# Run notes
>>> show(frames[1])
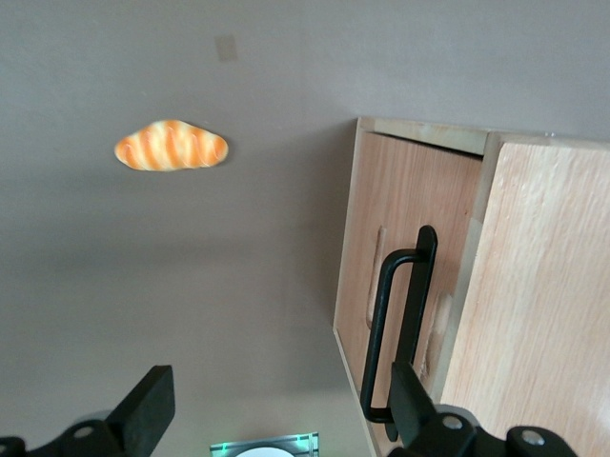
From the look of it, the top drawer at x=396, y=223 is 14.1 inches from the camera.
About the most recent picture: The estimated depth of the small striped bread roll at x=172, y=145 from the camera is 17.8 inches.
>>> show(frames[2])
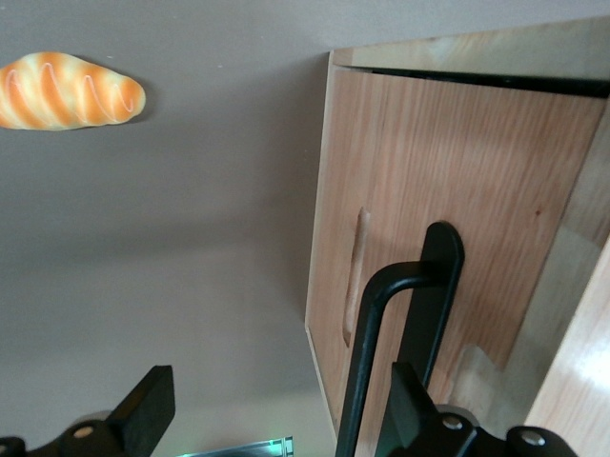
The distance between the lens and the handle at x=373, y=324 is 6.7 inches.
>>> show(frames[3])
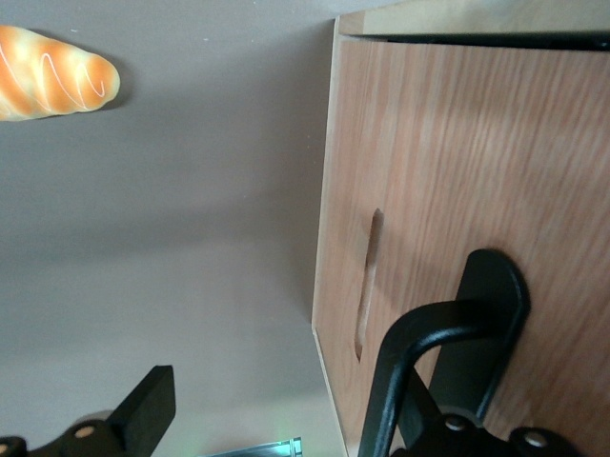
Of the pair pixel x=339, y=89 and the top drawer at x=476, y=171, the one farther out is pixel x=339, y=89.
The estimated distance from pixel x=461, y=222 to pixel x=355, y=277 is 5.7 inches.
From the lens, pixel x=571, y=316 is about 3.7 inches away.
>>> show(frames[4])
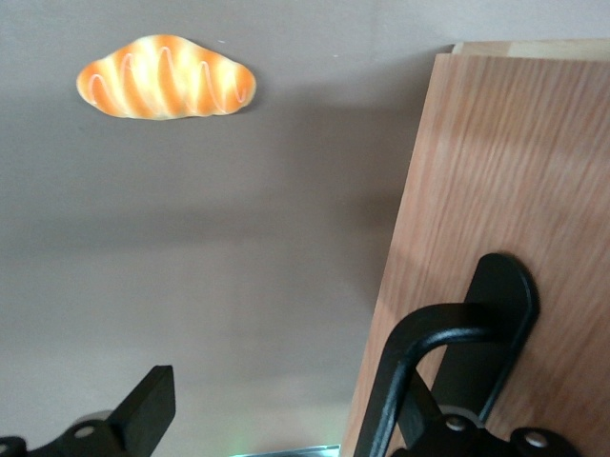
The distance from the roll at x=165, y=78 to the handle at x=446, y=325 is 10.4 inches.
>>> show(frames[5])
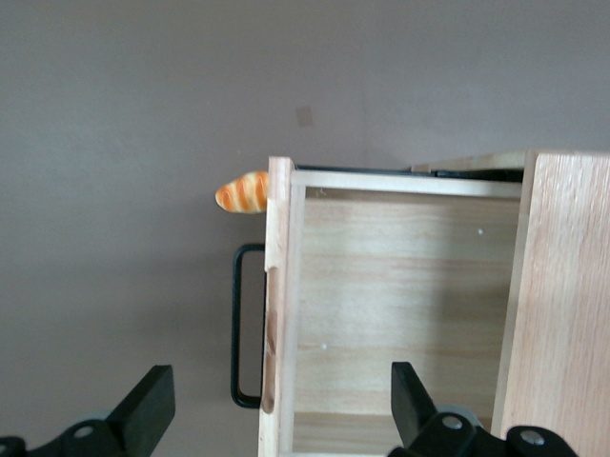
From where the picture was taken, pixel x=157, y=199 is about 23.4 inches away.
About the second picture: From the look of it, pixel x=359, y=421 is 8.3 inches from the camera.
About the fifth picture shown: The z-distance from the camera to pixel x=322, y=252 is 15.5 inches.
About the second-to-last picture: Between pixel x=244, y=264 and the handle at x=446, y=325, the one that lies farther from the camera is pixel x=244, y=264.
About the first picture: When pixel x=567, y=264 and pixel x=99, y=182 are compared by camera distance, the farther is pixel x=99, y=182.
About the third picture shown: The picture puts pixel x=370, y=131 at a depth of 9.4 inches.
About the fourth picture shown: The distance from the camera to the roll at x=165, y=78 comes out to 11.0 inches.
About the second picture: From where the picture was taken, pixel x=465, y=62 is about 5.8 inches away.
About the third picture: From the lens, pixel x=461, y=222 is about 5.6 inches away.
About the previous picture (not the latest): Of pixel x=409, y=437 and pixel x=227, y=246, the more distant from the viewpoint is pixel x=227, y=246.
